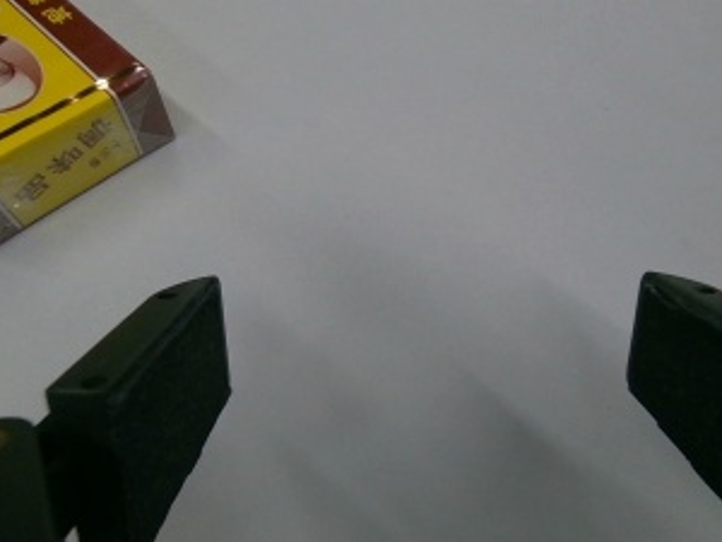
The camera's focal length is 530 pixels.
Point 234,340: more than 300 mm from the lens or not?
nope
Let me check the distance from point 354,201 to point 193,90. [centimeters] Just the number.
6.5
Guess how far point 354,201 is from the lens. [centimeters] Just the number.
15.2
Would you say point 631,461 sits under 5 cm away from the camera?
nope
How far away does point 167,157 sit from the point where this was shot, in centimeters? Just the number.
15.4
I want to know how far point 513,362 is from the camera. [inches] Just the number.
5.2
